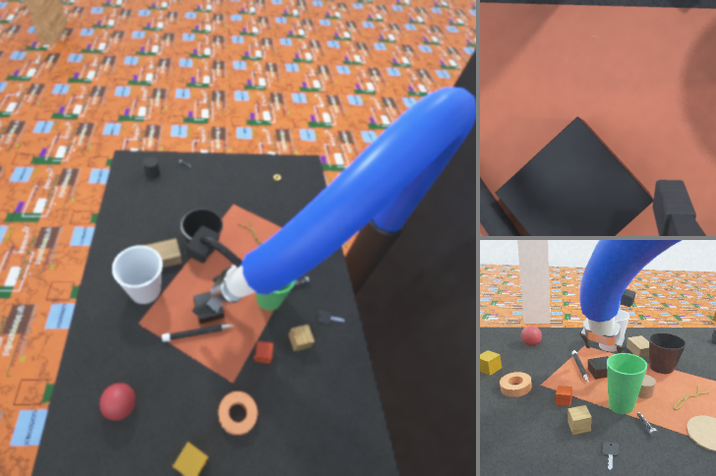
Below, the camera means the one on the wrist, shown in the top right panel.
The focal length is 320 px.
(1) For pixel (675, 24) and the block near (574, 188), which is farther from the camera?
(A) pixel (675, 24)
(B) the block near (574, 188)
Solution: (A) pixel (675, 24)
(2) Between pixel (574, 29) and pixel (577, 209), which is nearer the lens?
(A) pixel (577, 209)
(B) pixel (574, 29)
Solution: (A) pixel (577, 209)
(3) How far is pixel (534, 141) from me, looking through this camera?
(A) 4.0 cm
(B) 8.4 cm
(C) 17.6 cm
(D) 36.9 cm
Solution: (C) 17.6 cm
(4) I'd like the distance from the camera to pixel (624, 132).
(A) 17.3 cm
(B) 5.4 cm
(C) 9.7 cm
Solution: (A) 17.3 cm
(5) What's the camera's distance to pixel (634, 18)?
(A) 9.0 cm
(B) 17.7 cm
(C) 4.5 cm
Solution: (B) 17.7 cm
